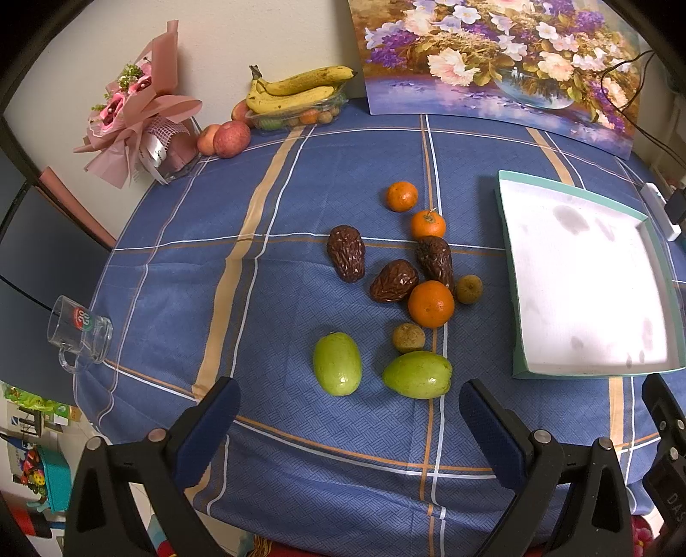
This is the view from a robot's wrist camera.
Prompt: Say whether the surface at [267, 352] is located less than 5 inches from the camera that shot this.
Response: no

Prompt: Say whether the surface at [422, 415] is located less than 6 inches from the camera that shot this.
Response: no

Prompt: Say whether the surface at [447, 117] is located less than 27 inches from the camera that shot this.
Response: yes

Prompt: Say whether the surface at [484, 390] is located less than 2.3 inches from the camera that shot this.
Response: no

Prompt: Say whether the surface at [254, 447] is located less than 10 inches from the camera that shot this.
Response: yes

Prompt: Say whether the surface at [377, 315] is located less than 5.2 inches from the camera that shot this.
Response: no

